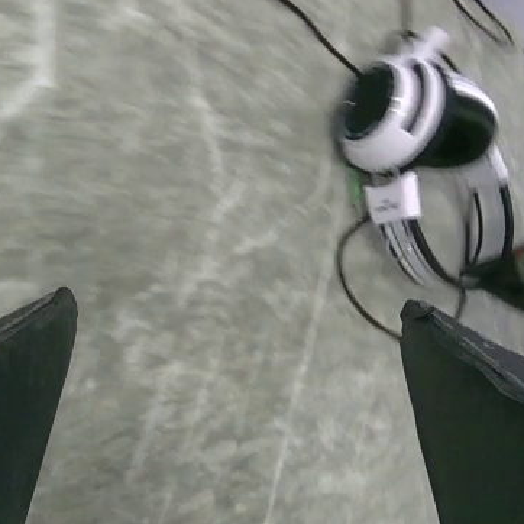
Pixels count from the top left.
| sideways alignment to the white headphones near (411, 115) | 5 in right |
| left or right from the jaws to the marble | Left |
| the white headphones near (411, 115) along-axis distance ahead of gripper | 11 in |
